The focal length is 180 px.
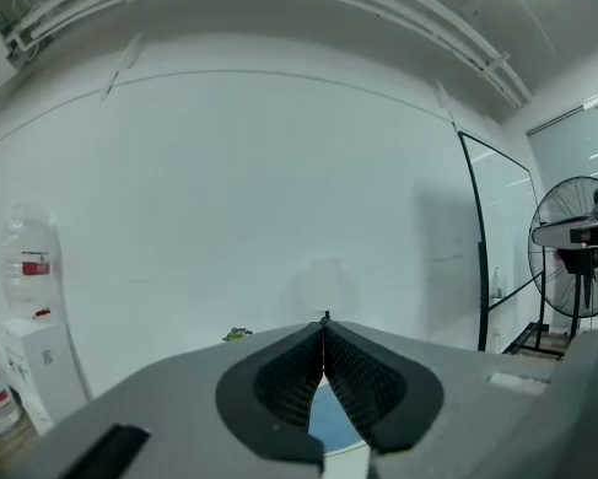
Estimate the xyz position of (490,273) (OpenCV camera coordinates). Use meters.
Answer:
(0.872, 0.177, 0.589)

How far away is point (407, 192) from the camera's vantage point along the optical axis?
90.9cm

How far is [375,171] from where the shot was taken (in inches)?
35.09

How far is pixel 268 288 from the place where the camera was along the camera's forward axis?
750 mm

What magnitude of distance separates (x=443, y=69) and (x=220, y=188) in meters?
2.634

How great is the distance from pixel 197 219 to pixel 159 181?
0.268 metres

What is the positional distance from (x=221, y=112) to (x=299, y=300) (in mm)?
974

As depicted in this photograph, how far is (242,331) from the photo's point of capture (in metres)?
0.607

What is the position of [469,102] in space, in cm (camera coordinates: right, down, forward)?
(191.3, -157.4, 125.5)

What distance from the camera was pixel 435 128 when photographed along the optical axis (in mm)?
1038

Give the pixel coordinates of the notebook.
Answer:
(329, 421)

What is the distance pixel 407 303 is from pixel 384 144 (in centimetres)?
90.9

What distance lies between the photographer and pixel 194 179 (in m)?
0.750

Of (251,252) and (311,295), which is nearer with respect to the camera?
(311,295)

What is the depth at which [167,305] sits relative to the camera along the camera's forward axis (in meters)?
0.679

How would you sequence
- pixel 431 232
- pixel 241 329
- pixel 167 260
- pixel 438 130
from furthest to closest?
pixel 438 130
pixel 431 232
pixel 167 260
pixel 241 329

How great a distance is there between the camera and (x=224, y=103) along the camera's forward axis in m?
0.805

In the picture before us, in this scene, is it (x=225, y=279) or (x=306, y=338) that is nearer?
(x=306, y=338)
